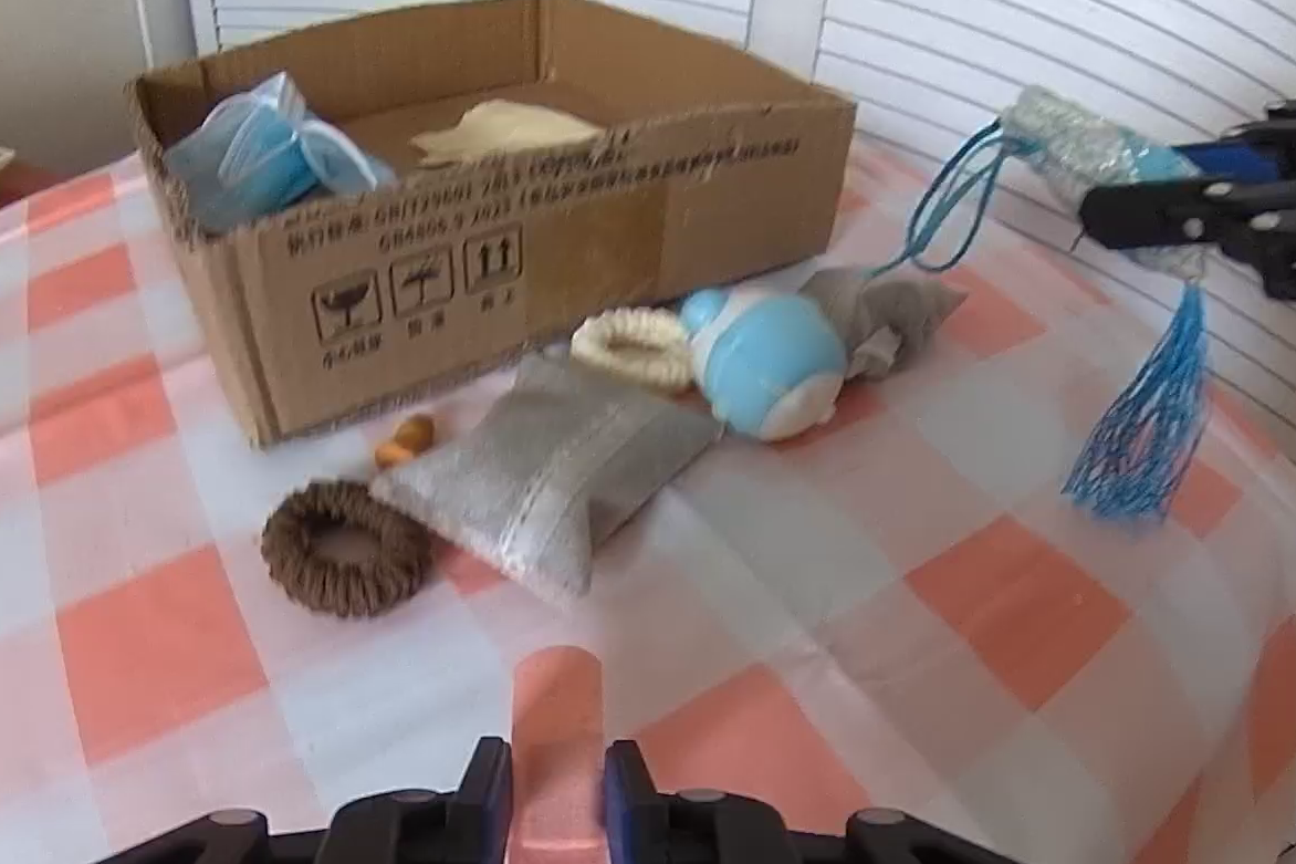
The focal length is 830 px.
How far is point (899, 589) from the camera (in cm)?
21.6
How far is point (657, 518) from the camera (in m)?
0.231
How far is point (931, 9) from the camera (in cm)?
38.6
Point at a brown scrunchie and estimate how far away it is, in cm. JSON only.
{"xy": [351, 591], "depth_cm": 20.1}
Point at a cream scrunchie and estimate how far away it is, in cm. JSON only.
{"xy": [639, 346], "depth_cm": 27.8}
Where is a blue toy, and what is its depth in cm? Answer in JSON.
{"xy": [769, 361], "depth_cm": 22.4}
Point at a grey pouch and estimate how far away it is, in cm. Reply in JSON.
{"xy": [572, 451], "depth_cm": 21.3}
